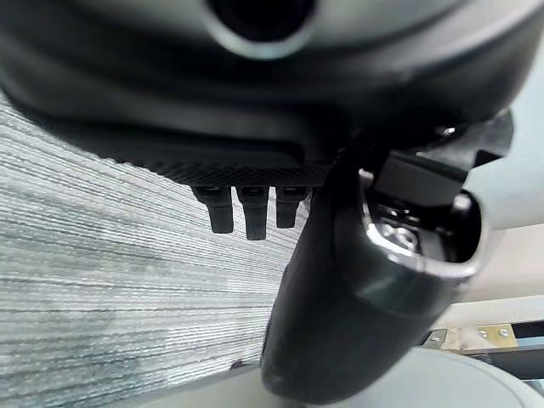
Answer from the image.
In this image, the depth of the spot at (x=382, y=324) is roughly 2.6 inches.
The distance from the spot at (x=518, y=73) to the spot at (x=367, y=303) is 2.3 inches.
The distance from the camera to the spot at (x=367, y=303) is 2.5 inches.
